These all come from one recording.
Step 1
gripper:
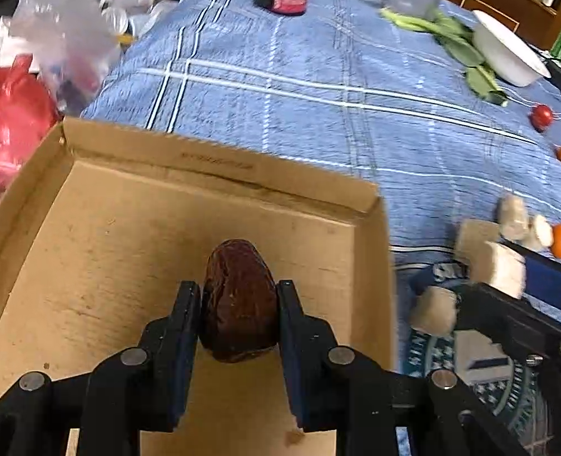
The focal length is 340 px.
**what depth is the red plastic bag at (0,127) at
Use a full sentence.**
The distance from the camera to the red plastic bag at (0,127) is 39.0 centimeters.

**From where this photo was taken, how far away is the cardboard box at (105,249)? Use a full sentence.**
The camera's distance to the cardboard box at (105,249) comes out to 17.4 centimeters.

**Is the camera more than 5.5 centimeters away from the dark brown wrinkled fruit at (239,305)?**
Yep

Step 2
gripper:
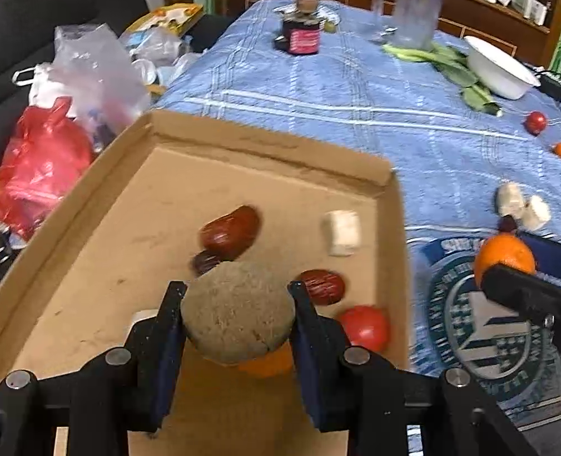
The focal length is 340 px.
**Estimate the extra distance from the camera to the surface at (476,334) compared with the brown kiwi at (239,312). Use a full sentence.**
Along the depth axis, the surface at (476,334) lies beyond the brown kiwi at (239,312) by 11.0 centimeters.

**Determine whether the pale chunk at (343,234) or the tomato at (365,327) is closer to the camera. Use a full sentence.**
Of the pale chunk at (343,234) and the tomato at (365,327), the lower depth value goes to the tomato.

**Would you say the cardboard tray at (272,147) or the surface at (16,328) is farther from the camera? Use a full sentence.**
Checking the cardboard tray at (272,147) against the surface at (16,328), the farther from the camera turns out to be the cardboard tray at (272,147).

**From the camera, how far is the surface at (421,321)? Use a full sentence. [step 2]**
The surface at (421,321) is at a depth of 21.0 centimeters.

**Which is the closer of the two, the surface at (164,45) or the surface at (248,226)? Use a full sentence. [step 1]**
Of the surface at (164,45) and the surface at (248,226), the camera is closer to the surface at (248,226).

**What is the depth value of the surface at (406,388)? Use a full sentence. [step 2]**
The range from the camera to the surface at (406,388) is 7.6 centimeters.

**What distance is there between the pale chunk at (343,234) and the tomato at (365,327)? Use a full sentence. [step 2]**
Going straight from the pale chunk at (343,234) to the tomato at (365,327) covers 6.4 centimeters.

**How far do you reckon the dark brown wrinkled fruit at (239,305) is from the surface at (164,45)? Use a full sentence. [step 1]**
A straight line from the dark brown wrinkled fruit at (239,305) to the surface at (164,45) would be 26.6 centimeters long.

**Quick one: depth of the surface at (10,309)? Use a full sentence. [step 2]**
The estimated depth of the surface at (10,309) from the camera is 13.9 centimeters.

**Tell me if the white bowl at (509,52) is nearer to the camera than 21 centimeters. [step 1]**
Nope

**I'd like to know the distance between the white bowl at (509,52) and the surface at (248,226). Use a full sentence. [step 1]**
The distance of the white bowl at (509,52) from the surface at (248,226) is about 42.9 centimeters.

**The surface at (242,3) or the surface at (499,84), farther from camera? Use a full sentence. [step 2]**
In terms of distance to the camera, between the surface at (242,3) and the surface at (499,84) the larger belongs to the surface at (242,3).

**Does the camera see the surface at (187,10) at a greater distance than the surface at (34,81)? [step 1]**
Nope

